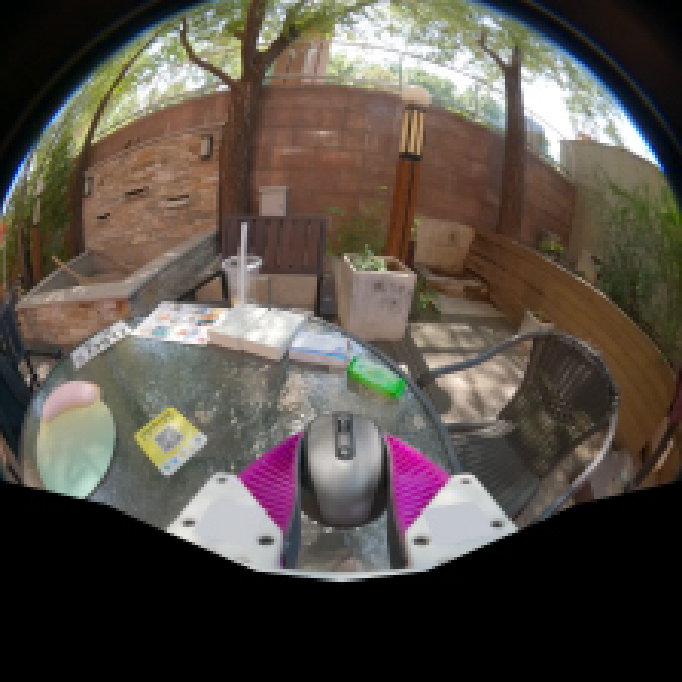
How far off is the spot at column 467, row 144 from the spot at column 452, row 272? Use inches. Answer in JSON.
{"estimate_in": 75.0}
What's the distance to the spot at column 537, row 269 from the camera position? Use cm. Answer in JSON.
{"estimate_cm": 201.3}
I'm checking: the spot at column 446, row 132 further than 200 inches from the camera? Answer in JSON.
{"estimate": false}
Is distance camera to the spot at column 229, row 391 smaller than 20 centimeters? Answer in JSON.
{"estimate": false}
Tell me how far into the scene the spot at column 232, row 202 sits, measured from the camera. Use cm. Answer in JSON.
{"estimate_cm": 254.0}
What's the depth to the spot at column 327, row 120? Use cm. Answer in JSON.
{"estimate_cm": 236.7}
